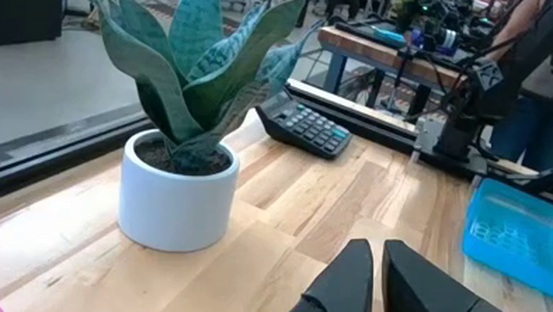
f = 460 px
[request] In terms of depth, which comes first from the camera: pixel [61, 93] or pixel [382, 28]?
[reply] pixel [382, 28]
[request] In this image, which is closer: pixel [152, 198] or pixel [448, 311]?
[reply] pixel [448, 311]
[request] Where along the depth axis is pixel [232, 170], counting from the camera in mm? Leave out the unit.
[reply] 412
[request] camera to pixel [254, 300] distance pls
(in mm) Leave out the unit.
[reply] 374
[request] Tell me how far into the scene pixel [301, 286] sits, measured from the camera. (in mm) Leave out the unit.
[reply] 400
